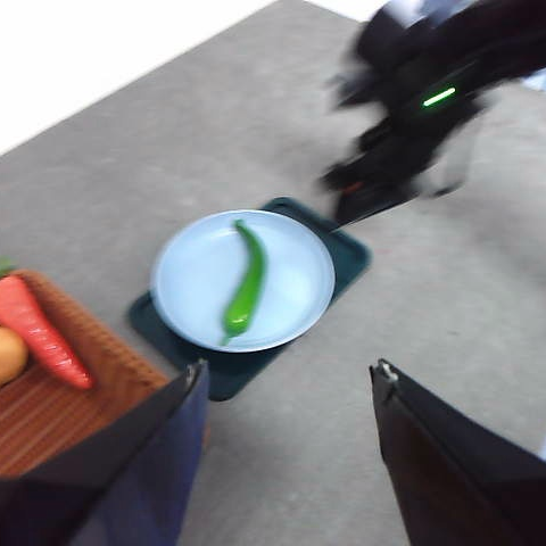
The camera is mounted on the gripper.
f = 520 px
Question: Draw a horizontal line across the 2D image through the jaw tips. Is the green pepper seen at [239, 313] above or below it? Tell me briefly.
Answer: The green pepper seen at [239, 313] appears above the jaw tips in the 2D image.

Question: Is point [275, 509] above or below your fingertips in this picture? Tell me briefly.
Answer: In the picture, point [275, 509] is below the fingertips.

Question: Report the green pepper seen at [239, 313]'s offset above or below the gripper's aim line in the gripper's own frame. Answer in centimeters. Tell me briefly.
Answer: Go 16.3 centimeters down.

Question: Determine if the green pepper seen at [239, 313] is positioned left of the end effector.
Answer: yes

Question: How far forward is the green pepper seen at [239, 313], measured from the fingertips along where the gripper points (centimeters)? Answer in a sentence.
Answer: Depth-wise, along the approach, the green pepper seen at [239, 313] lies in front of the fingers by 40.0 centimeters.

